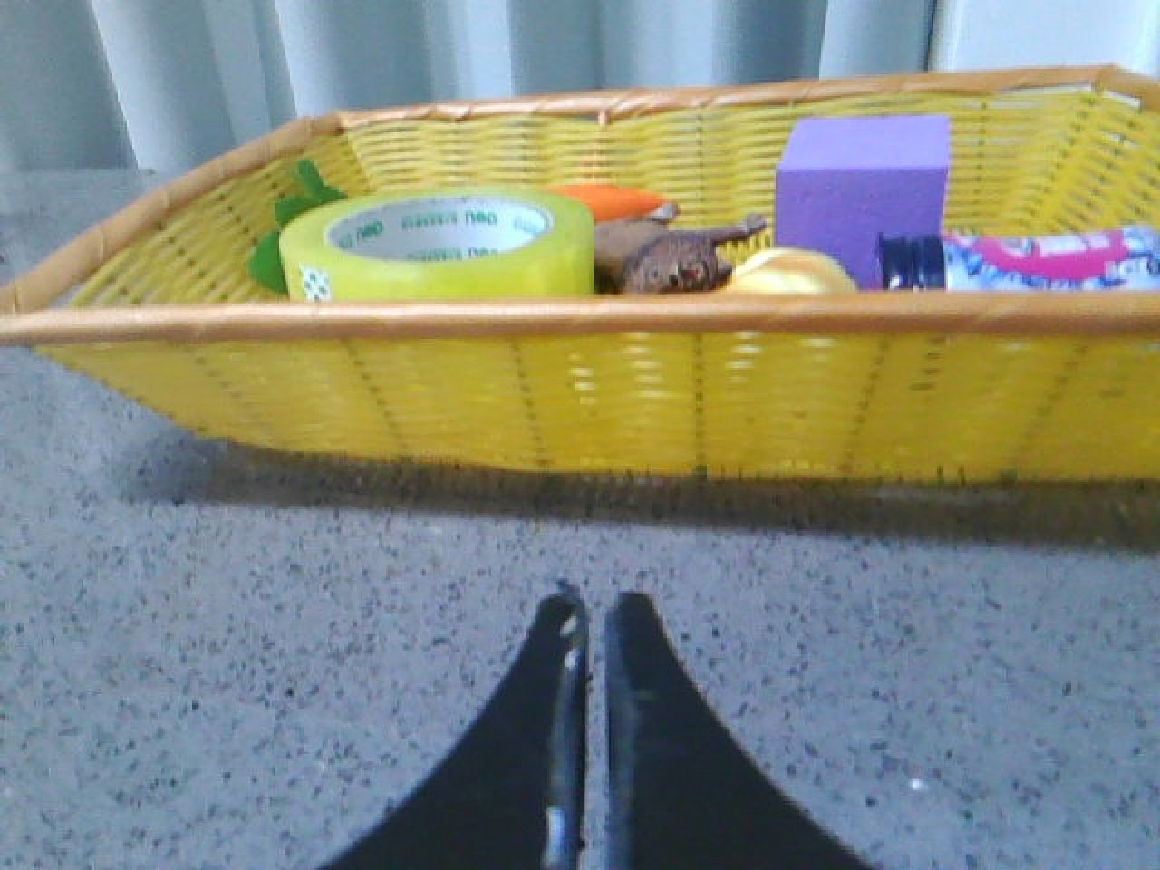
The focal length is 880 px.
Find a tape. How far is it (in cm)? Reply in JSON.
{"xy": [468, 243], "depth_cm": 36.3}
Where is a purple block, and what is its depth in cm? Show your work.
Location: (860, 180)
Opposite edges: (776, 201), (943, 201)
Size in the image = 943 - 776 = 167 px
Physical size: about 5.9 cm
Distance = focal length * physical size / size in the image = 880 * 5.9 / 167 = 31.1 cm
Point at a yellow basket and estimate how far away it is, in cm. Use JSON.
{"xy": [867, 385], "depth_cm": 21.7}
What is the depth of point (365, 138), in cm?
47.3
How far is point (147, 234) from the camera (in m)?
0.324
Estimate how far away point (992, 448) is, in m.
0.234
